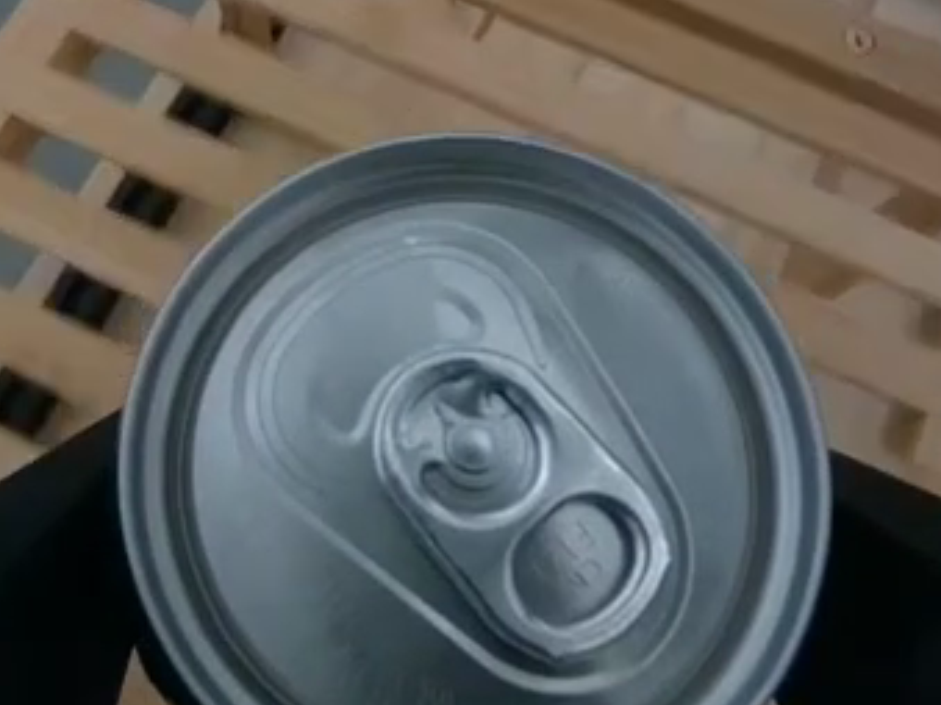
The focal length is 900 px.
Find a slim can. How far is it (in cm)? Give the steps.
Pixel: (473, 464)
Endpoints: (120, 462), (825, 468)
Apparent span = √((825 − 120)² + (468 − 462)²) = 705 px
Physical span ≈ 5.5 cm
Distance from the camera = focal length × physical span ÷ apparent span = 900 × 5.5 ÷ 705 = 7.0 cm
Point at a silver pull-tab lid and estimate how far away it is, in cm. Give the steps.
Pixel: (528, 514)
Endpoints: (401, 367), (627, 626)
Apparent span = √((627 − 401)² + (626 − 367)²) = 344 px
Physical span ≈ 2.5 cm
Distance from the camera = focal length × physical span ÷ apparent span = 900 × 2.5 ÷ 344 = 6.5 cm
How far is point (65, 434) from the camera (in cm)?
20.0
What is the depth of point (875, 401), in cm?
20.4
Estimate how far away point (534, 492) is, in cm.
6.7
